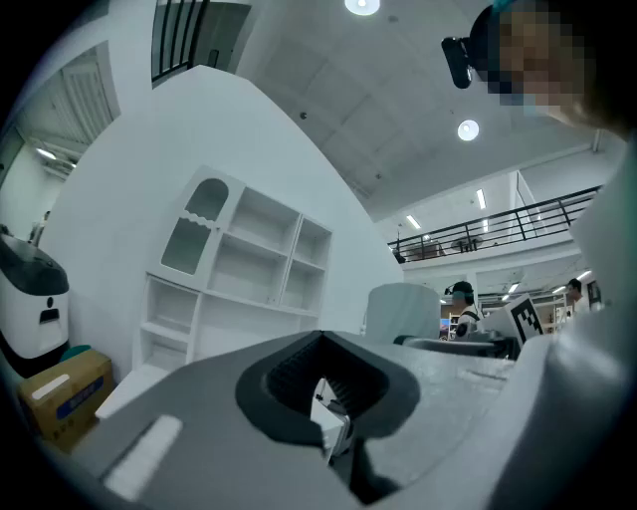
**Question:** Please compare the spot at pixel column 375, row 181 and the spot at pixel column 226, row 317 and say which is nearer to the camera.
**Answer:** the spot at pixel column 226, row 317

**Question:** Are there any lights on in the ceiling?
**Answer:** Yes, several are on.

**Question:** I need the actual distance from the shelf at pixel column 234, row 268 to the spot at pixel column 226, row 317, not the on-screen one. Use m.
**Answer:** 0.32 metres

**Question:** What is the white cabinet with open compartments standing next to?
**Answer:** The cabinet is standing next to a plain white wall.

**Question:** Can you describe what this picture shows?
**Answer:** A fisheye view from a gripper in a bright, high-ceilinged indoor space, with white furniture against a wall, a box on the left, a railed upper level, and a few people, one of them close by with a blurred face.

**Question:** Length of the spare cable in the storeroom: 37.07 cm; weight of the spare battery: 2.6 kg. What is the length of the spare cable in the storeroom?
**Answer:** The spare cable in the storeroom is 37.07 cm long.

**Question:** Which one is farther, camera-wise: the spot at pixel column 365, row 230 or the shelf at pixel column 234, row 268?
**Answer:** the spot at pixel column 365, row 230

